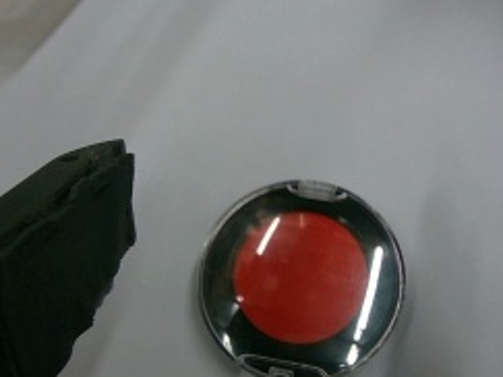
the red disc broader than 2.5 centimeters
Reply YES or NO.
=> YES
